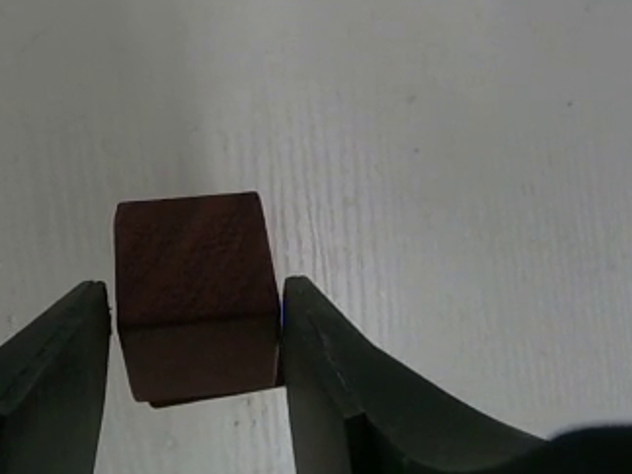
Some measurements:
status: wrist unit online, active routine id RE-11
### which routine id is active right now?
RE-11

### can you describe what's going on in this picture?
a gripper's two dark fingers are on either side of a dark brown block, over a pale surface with faint grain lines. the rest of the surface is mostly empty, and the lighting is fairly dim. a dark, blurry shape pokes in at the bottom right corner.

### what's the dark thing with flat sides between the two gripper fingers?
a dark brown block

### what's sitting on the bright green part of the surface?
the surface isn't green, it's a pale greyish white

### What's the 3D distance the surface at (619, 139) to the dark brown cube located at (196, 252)? Reply in plain English.
Straight-line distance, the surface at (619, 139) to the dark brown cube located at (196, 252): 15.8 centimeters.

